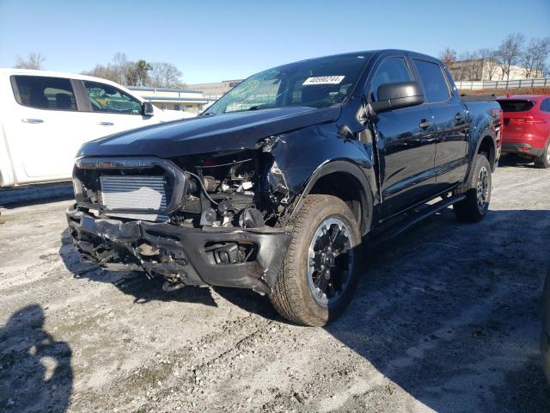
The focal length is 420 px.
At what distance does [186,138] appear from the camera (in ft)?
8.11

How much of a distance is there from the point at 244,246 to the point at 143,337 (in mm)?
1093

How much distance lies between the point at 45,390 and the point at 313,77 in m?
3.01

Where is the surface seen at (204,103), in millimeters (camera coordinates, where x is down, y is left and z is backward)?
(-9390, 6404, -37969)

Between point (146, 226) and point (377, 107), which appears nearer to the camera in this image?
point (146, 226)

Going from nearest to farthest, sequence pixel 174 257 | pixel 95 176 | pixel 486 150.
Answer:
pixel 174 257, pixel 95 176, pixel 486 150

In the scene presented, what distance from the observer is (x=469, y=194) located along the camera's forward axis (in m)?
5.21

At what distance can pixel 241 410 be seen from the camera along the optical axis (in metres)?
2.14

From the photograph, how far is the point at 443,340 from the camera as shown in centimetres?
272

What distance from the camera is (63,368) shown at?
8.28 ft

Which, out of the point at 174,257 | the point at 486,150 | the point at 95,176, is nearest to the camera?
the point at 174,257

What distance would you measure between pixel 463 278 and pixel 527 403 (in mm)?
1674

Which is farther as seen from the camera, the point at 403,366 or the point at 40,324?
the point at 40,324

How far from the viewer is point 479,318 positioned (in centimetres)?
298

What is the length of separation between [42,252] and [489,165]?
569 centimetres

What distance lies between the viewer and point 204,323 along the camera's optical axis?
9.95ft

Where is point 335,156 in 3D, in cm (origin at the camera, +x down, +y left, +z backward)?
(-34, -41, -281)

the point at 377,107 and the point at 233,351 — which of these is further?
the point at 377,107

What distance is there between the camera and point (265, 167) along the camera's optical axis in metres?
2.46

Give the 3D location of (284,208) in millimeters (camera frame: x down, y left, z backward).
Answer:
(13, -54, -2494)

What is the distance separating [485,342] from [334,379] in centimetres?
107

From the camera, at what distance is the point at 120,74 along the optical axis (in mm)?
68938

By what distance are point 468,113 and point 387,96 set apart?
2.26 meters
